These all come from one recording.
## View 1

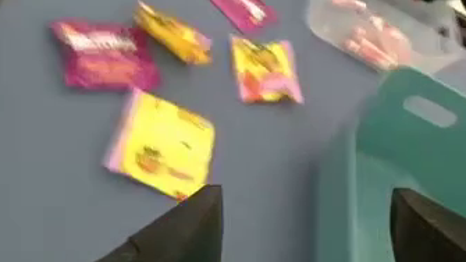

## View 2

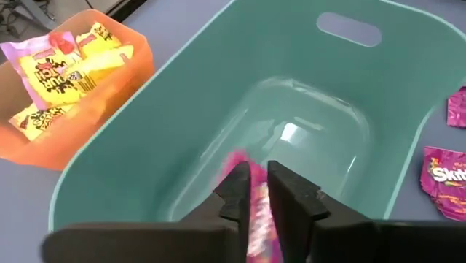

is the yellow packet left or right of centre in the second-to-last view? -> Left
